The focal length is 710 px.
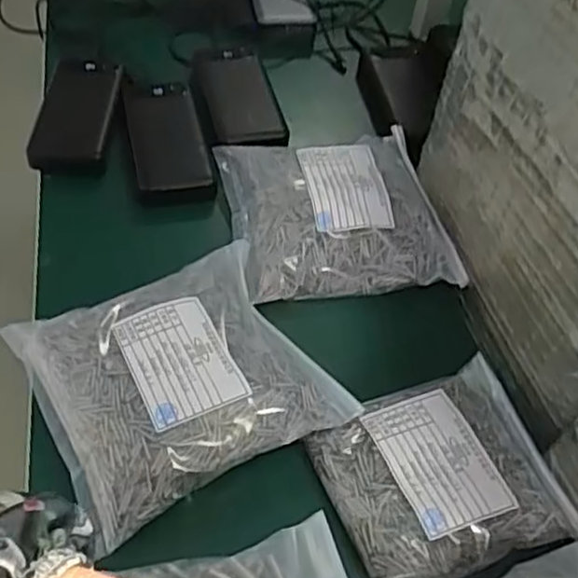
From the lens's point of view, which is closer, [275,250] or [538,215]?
[538,215]

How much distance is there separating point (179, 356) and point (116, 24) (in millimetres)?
554

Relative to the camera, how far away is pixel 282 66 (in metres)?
0.849

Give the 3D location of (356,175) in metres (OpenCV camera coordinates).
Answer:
(0.061, -0.104, 0.653)

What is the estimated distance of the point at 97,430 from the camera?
0.472 metres

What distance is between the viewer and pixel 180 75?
80.9 cm

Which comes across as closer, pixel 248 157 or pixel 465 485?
pixel 465 485

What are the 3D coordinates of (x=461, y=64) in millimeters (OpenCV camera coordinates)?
(139, -182, 583)

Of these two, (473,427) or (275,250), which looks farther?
(275,250)

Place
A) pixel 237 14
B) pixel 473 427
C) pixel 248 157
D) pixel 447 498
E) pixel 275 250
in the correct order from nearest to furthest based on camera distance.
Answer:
pixel 447 498, pixel 473 427, pixel 275 250, pixel 248 157, pixel 237 14

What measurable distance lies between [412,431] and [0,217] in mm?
1349

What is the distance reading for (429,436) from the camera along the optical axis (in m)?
0.509

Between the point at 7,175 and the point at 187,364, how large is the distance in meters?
1.204

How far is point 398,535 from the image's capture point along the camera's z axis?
18.31 inches

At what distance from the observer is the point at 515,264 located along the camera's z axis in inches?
21.36

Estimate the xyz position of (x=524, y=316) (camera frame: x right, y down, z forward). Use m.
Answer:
(0.177, 0.021, 0.543)

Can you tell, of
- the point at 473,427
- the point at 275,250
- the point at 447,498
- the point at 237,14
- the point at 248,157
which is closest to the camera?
the point at 447,498

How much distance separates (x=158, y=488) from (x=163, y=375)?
0.078 meters

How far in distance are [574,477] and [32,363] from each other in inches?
15.10

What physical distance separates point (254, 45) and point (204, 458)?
1.756 feet

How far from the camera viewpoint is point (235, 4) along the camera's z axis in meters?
0.898

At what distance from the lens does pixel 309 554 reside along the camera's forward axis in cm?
44.6

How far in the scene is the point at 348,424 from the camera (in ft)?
1.680
